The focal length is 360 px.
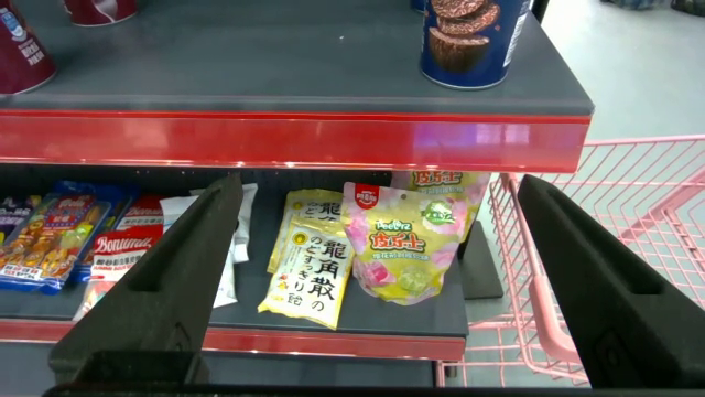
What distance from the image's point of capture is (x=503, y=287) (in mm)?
1203

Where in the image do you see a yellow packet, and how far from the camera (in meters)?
(314,270), 0.605 meters

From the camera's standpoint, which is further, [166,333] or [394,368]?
[394,368]

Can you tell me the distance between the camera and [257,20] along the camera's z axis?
0.348 meters

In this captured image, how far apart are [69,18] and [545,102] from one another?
1.498ft

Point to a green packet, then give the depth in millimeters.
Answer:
[413, 248], 514 millimeters

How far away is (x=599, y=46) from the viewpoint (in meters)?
2.289

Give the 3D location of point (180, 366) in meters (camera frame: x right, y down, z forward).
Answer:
(-0.030, 0.029, 0.061)

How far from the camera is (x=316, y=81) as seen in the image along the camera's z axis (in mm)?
265

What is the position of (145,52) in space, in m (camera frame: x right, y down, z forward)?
(-0.180, -0.130, 0.304)

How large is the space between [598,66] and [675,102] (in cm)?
45.0

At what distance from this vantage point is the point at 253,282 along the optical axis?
612 millimetres

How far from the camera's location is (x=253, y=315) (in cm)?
57.2

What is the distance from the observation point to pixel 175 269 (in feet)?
0.276

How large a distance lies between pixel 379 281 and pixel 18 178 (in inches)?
31.22

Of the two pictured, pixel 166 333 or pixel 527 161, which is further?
pixel 527 161

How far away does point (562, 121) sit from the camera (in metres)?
0.249

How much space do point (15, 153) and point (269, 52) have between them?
0.208m
